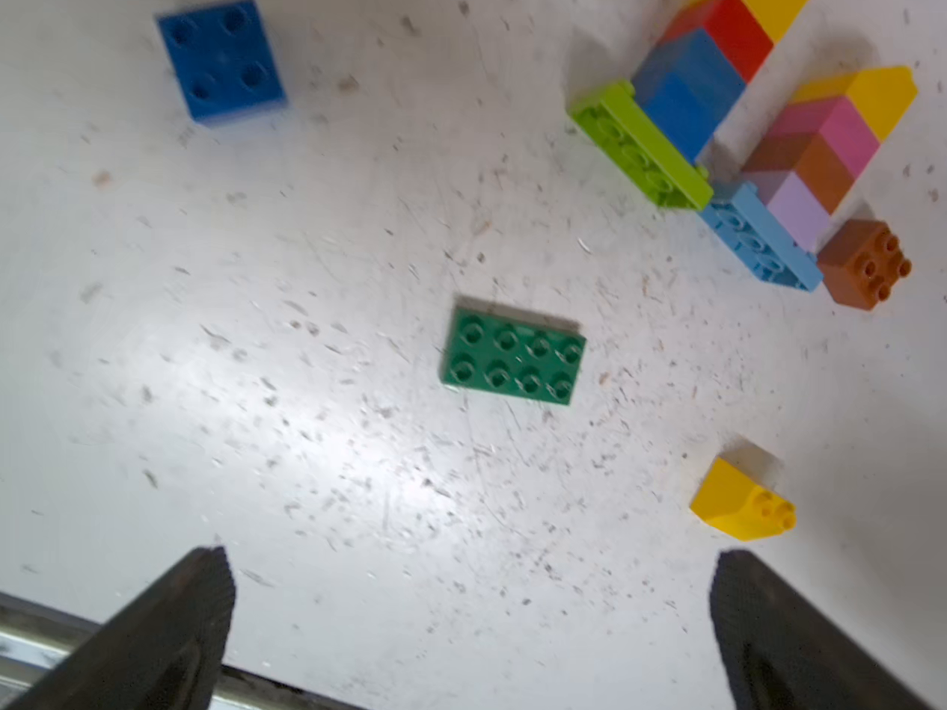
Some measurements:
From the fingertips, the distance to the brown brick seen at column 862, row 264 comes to 25.2 centimeters.
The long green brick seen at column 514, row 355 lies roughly 13.0 centimeters from the fingertips.
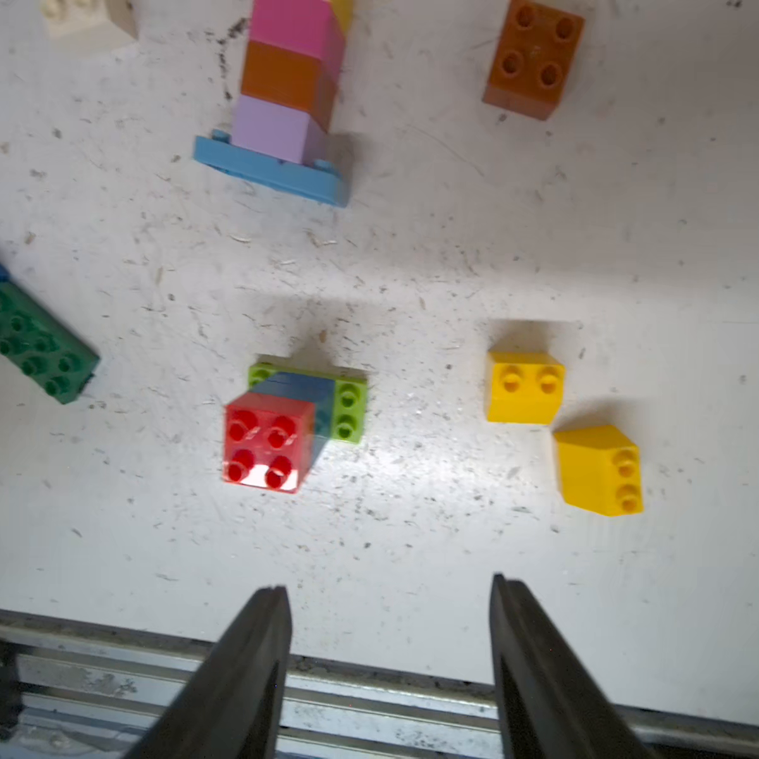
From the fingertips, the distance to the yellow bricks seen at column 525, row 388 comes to 12.9 centimeters.
